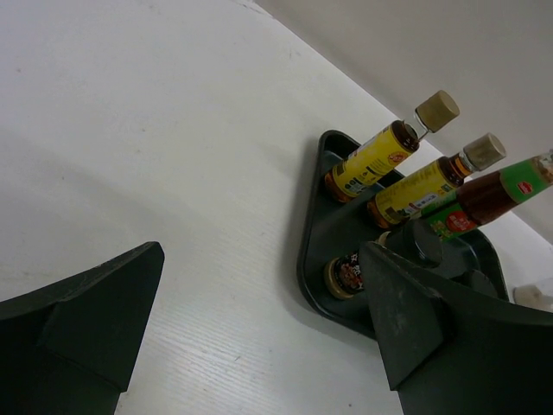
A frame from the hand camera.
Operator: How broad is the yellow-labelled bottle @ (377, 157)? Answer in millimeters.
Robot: 36 mm
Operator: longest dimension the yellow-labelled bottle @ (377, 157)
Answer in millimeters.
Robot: 151 mm
